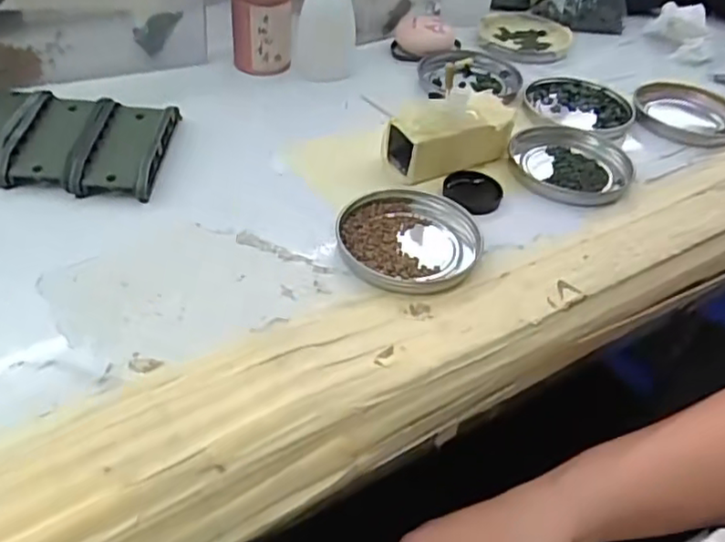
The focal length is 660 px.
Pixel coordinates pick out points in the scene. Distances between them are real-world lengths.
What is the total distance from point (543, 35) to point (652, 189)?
0.769 feet

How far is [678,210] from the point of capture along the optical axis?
0.412 m

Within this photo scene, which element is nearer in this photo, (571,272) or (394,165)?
(571,272)

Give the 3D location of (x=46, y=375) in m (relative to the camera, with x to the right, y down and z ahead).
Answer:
(-0.139, 0.046, 0.283)

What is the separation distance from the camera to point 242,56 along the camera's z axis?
1.633ft

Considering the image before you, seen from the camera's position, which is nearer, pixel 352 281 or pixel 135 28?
pixel 352 281

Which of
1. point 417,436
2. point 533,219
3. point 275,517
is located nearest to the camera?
point 275,517

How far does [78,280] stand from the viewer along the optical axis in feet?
1.067

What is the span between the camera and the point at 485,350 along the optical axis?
0.316 metres

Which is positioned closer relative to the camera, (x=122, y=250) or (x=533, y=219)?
(x=122, y=250)

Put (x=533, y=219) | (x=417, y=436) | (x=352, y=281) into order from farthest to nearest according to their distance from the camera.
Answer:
1. (x=533, y=219)
2. (x=352, y=281)
3. (x=417, y=436)

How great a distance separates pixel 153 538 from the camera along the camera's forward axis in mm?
240

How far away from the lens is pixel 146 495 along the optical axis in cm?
24.2

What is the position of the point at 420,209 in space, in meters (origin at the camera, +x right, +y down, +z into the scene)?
(0.034, -0.036, 0.388)

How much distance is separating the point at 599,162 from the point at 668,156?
5.8 centimetres

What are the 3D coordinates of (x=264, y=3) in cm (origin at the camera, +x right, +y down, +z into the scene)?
(-7.1, -19.4, 47.3)

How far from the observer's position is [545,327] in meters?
0.337

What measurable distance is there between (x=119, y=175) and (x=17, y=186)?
59 millimetres

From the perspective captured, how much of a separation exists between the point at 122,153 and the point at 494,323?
9.31 inches

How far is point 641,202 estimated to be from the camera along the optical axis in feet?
1.362

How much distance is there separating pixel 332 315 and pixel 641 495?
18.4cm

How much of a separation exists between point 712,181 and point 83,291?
1.279 ft

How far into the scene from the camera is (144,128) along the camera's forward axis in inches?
15.96
